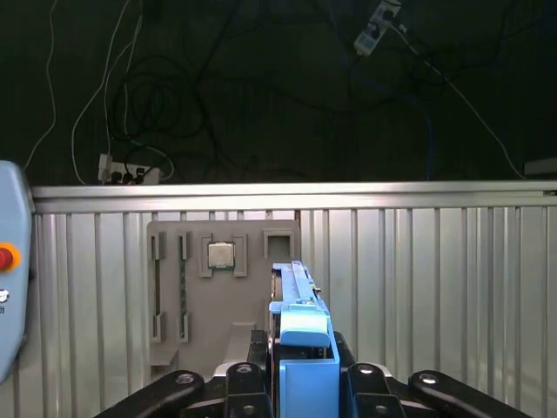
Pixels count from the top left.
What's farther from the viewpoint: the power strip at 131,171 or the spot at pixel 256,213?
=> the power strip at 131,171
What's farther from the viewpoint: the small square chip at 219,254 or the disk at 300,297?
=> the small square chip
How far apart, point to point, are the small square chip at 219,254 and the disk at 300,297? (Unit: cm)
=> 31.7 cm
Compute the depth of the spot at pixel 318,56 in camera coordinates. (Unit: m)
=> 1.315 m
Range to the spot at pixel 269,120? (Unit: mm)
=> 1318 mm
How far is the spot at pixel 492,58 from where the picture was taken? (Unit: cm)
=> 133.8 cm
